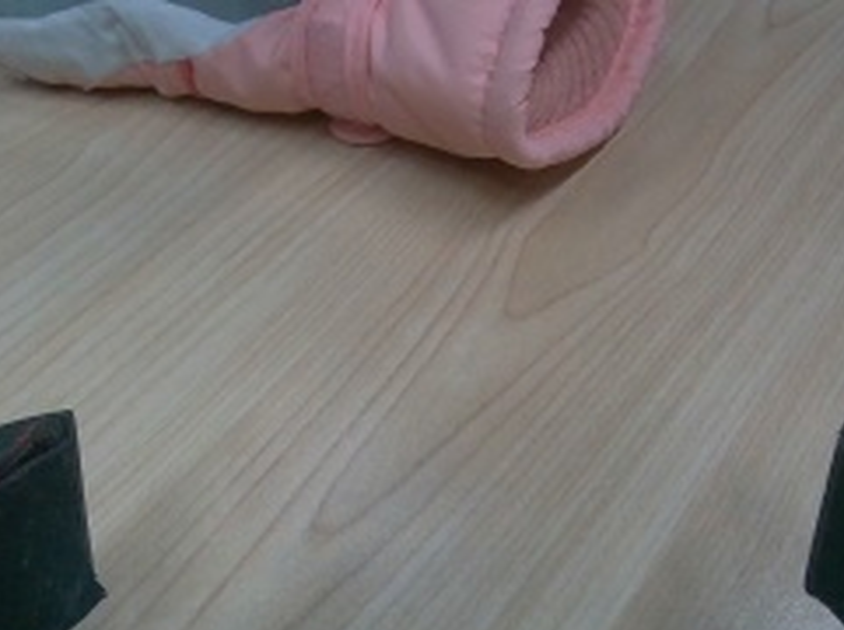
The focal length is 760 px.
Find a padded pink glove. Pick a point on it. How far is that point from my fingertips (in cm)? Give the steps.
Where the fingertips would meet: pixel (443, 471), depth ≈ 11.4 cm
Padded pink glove: pixel (488, 78), depth ≈ 15.1 cm
Forward = object depth - fingertip depth = 15.1 - 11.4 = 3.7 cm
Right of the fingertips ≈ 1.2 cm
Down from the fingertips ≈ -7.6 cm
Straight-line distance = sqrt(forward^2 + right^2 + down^2) = sqrt(3.7^2 + 1.2^2 + (-7.6)^2) = 8.5 cm
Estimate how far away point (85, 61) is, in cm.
21.2
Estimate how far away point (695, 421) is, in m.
0.13
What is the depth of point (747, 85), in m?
0.19
